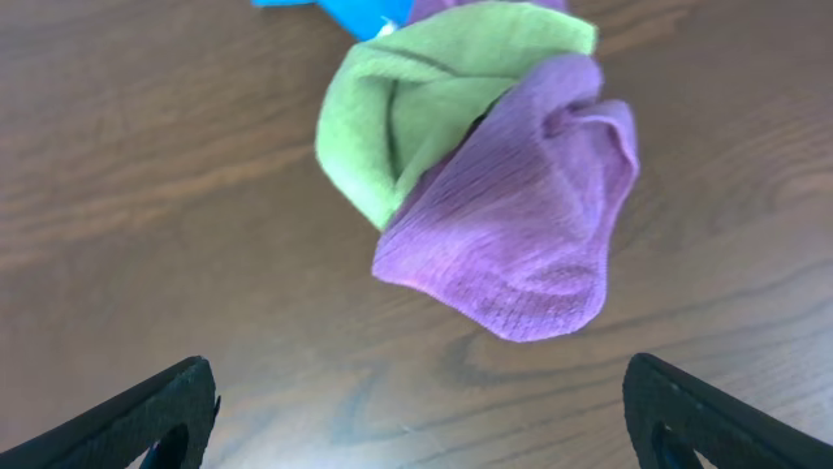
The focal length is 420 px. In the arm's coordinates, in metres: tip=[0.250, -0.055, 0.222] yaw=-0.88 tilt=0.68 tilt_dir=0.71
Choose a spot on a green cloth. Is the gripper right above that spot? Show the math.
Green cloth: pixel (421, 80)
Going straight down, the gripper lands at: (418, 353)
Gap right in the picture ≈ 0.003 m
Gap up in the picture ≈ 0.182 m
Picture right, in the arm's axes = (cos(yaw), sin(yaw)) = (cos(-0.88), sin(-0.88)) = (0.637, -0.771)
Picture up, in the arm's axes = (-sin(yaw), cos(yaw)) = (0.771, 0.637)
Move = gap right × picture right + gap up × picture up = 0.003 × (0.637, -0.771) + 0.182 × (0.771, 0.637) = (0.142, 0.114) m
Goal = tip + move = (0.250, -0.055) + (0.142, 0.114) = (0.392, 0.059) m
Length of the move = √(0.142² + 0.114²) = 0.182 m
Lined up (within 0.02 m)? 0.182 ≥ 0.02, so no
